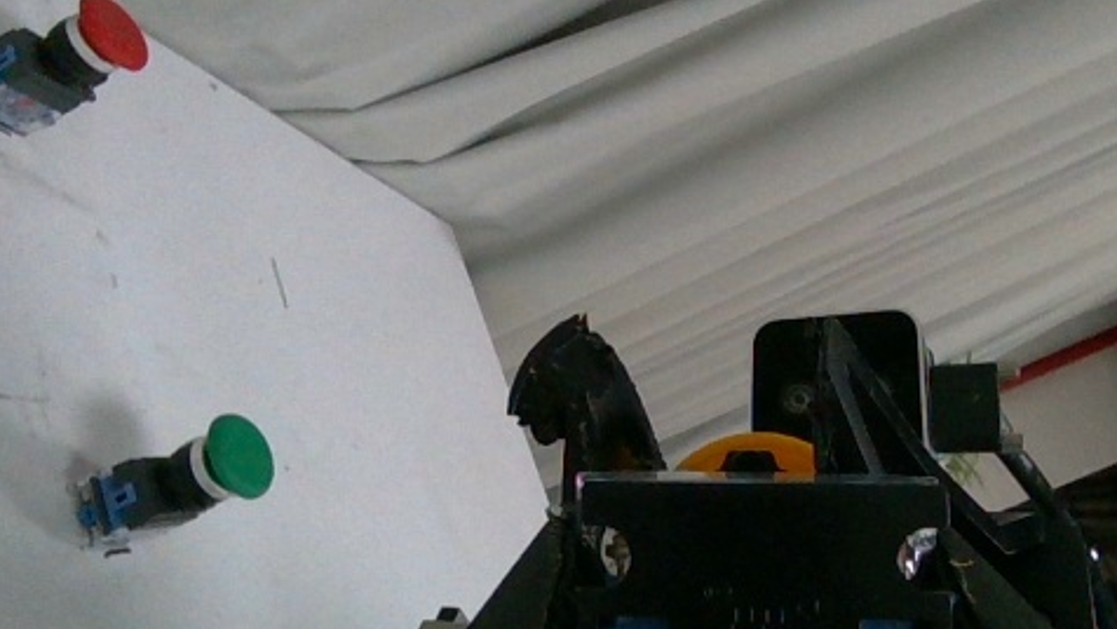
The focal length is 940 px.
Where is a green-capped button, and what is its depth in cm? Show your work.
Position in the image: (238, 451)
Opposite edges: (208, 427), (268, 486)
Size in pixels = √((268 - 208)² + (486 - 427)²) = 84 px
Actual size ≈ 3.6 cm
Depth = focal length × actual size / size in pixels = 940 × 3.6 / 84 = 40.3 cm
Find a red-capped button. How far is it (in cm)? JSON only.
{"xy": [106, 26], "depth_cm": 42.7}
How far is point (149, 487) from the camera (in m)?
0.39
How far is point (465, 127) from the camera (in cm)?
79.6
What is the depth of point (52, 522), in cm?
38.0
